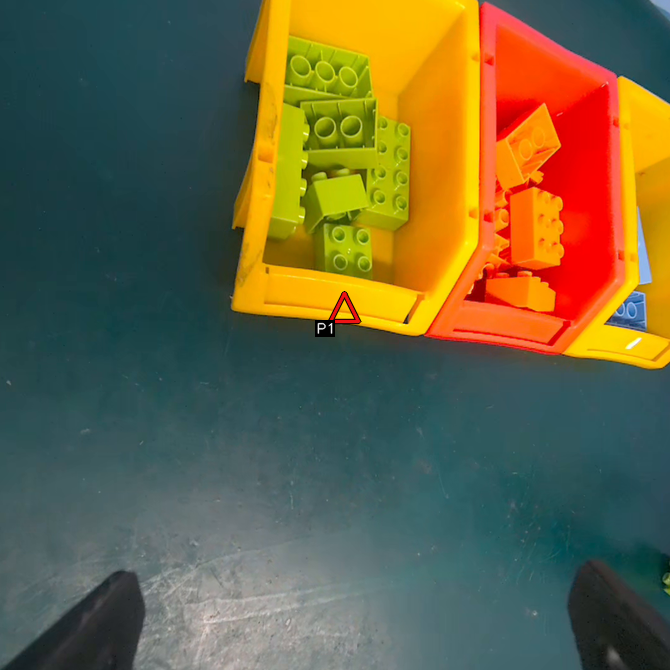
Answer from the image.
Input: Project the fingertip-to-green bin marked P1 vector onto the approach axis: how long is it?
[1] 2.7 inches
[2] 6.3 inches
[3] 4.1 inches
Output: 2
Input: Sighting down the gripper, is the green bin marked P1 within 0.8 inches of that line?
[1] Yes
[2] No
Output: 1
